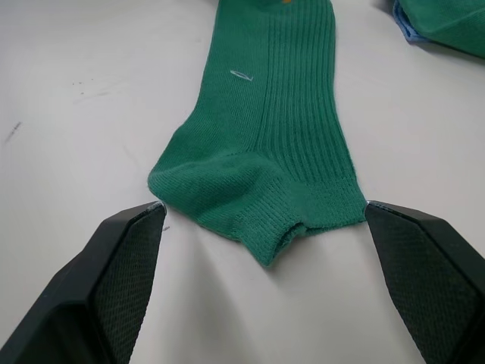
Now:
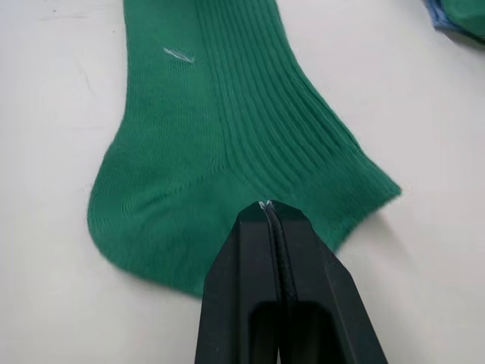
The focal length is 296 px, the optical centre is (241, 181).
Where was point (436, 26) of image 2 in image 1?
[410, 41]
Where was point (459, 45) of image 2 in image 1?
[432, 54]
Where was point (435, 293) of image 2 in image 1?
hidden
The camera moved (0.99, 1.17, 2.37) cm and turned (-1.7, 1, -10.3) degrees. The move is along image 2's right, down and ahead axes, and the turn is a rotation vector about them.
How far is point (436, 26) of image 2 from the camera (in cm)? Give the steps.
In image 1: (410, 41)
Lens distortion: small
Without the rotation = (410, 41) rotated by (1.7, -1, 10.3) degrees = (428, 64)
Disparity in y = 64 - 26 = 38 px
Pixels from centre = 64 - 181 = -117 px
Depth = (focal length * move down - pixels from centre * move ahead) / disparity = (296 * 1.17 - (-117) * 2.37) / 38 = (346.32 - (-277.29)) / 38 = 623.61 / 38 = 16.4 cm
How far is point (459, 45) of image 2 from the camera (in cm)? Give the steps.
In image 1: (432, 54)
Lens distortion: too large to triangulate
Estimated depth ≈ 15.8 cm
